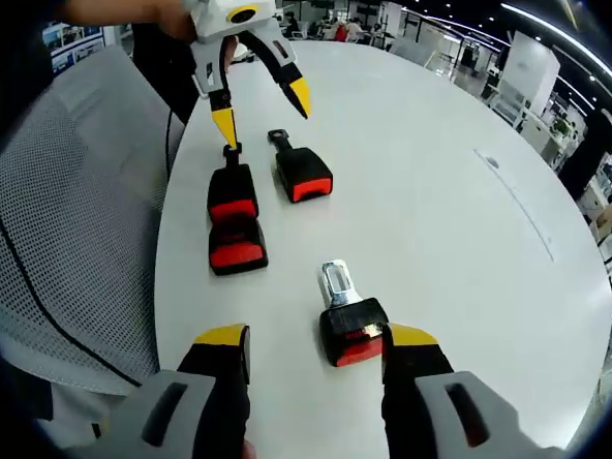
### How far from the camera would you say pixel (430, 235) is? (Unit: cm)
approx. 22.6cm

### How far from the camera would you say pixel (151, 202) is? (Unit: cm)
approx. 24.7cm

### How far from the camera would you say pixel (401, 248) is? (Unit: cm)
approx. 21.3cm

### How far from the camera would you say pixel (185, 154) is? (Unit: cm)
approx. 30.1cm

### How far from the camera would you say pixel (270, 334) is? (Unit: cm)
approx. 15.9cm

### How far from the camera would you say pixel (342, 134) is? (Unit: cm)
approx. 34.3cm

